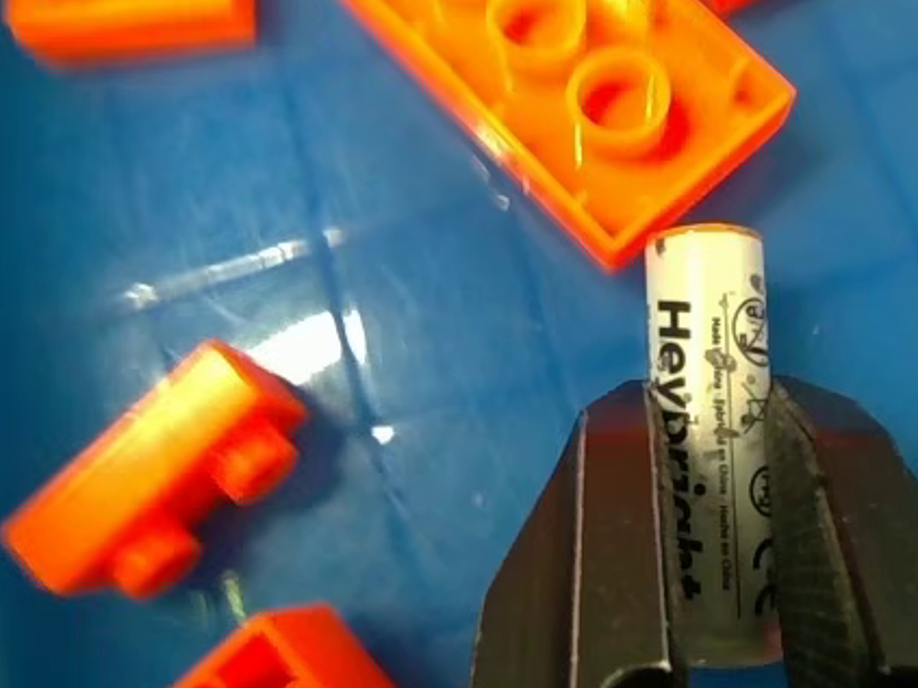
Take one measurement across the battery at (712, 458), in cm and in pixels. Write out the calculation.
Actual span ~ 4.8 cm
Opposite edges: (705, 226), (720, 664)
Span in pixels = sqrt((720 - 705)**2 + (664 - 226)**2) = 438 px
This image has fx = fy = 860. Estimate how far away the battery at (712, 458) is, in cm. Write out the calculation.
Depth = focal length * actual span / span in pixels = 860 * 4.8 / 438 = 9.4 cm
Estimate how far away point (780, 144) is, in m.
0.12
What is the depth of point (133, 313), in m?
0.12
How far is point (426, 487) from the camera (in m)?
0.11
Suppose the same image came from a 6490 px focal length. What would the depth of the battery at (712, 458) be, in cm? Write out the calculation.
Depth = focal length * actual span / span in pixels = 6490 * 4.8 / 438 = 71.1 cm
